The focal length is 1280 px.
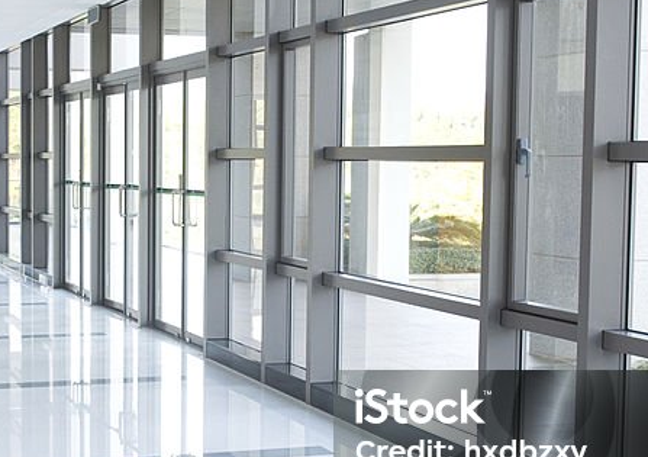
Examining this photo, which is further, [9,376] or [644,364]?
[9,376]

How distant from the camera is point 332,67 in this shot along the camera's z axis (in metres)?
8.87

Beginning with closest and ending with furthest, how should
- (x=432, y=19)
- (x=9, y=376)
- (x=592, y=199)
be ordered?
1. (x=592, y=199)
2. (x=432, y=19)
3. (x=9, y=376)

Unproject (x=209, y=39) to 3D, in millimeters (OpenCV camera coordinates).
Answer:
(-966, -1588, 10778)

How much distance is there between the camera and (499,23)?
6.77 metres

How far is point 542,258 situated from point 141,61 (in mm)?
7030

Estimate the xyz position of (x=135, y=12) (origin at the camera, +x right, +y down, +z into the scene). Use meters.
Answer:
(-2.03, -2.34, 13.75)

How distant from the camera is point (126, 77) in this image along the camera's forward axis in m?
13.4

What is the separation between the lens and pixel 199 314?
38.4 feet

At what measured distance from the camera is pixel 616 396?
604 centimetres

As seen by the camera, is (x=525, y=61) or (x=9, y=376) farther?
(x=9, y=376)

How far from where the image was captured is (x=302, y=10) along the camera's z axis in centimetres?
958

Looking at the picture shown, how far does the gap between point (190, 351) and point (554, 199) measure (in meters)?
5.33

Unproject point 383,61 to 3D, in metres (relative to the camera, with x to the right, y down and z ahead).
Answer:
(0.38, -1.09, 8.48)

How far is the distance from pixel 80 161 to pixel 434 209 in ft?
29.4

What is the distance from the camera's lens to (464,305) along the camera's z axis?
724 centimetres

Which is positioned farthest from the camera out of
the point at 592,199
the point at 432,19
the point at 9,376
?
the point at 9,376

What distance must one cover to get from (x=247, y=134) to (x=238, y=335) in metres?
1.68

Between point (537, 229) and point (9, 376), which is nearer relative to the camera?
point (537, 229)

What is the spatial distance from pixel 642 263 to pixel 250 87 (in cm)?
510

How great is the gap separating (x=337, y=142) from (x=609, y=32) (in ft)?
10.6

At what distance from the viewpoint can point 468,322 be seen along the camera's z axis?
24.3 feet

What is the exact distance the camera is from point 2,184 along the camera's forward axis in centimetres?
2090
